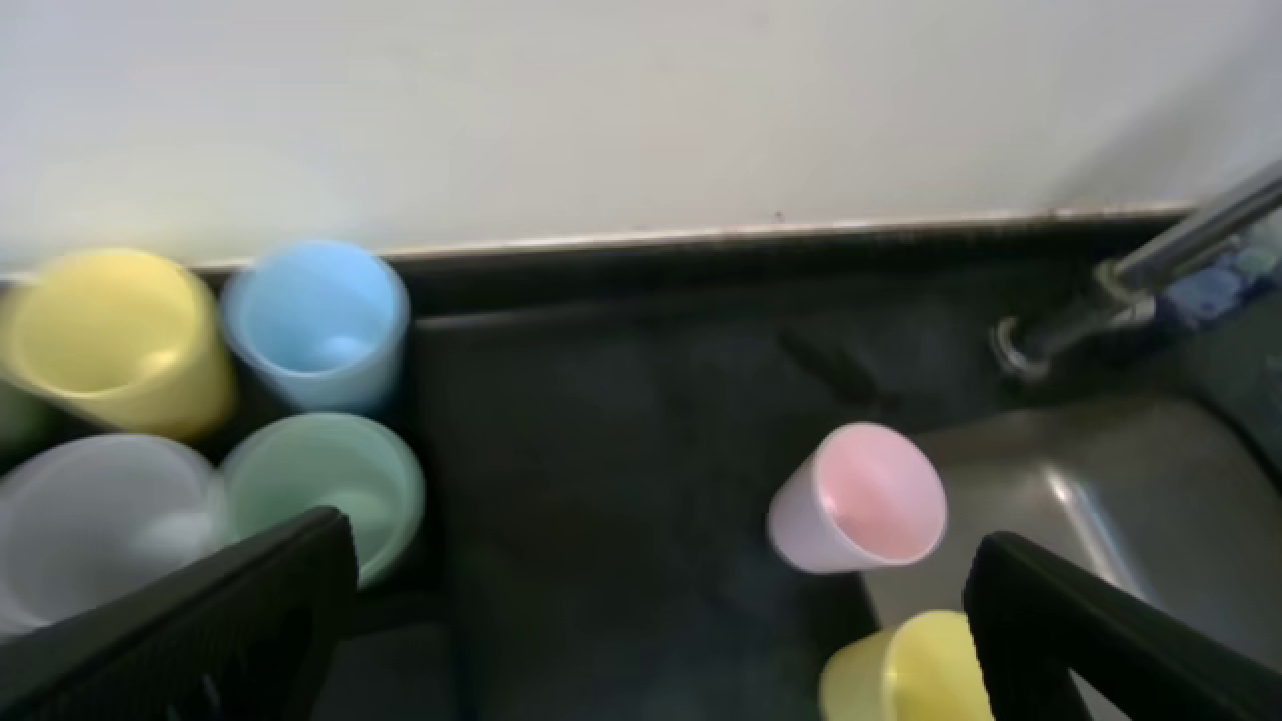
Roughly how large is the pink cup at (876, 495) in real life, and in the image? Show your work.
Physical size ≈ 9.3 cm
Endpoints: (772, 503), (942, 490)
Size in pixels = √((942 − 772)² + (503 − 490)²) = 170 px
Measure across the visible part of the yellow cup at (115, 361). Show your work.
Physical size ≈ 7.7 cm
Endpoints: (104, 423), (135, 252)
Size in pixels = √((135 − 104)² + (423 − 252)²) = 174 px
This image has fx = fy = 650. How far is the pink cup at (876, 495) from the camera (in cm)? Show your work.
Distance = focal length × physical size / size in pixels = 650 × 9.3 / 170 = 35.6 cm
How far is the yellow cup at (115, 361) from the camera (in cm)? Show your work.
Distance = focal length × physical size / size in pixels = 650 × 7.7 / 174 = 28.8 cm
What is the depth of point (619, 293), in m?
0.431
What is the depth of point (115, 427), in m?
0.284
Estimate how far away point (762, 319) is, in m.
0.487
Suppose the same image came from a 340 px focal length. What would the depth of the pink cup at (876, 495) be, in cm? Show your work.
Distance = focal length × physical size / size in pixels = 340 × 9.3 / 170 = 18.6 cm
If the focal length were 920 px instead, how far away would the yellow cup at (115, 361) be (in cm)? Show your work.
Distance = focal length × physical size / size in pixels = 920 × 7.7 / 174 = 40.7 cm
